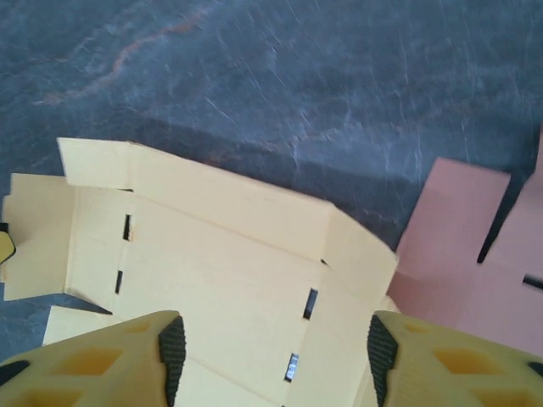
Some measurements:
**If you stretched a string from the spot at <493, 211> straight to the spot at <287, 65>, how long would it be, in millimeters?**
141 mm.

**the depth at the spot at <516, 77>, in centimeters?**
16.4 cm.

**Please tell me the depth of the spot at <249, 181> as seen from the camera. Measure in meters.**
0.191 m.

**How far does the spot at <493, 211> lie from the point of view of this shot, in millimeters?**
160 mm.

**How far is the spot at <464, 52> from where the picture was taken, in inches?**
6.8 in.

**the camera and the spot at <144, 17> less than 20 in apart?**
Yes.

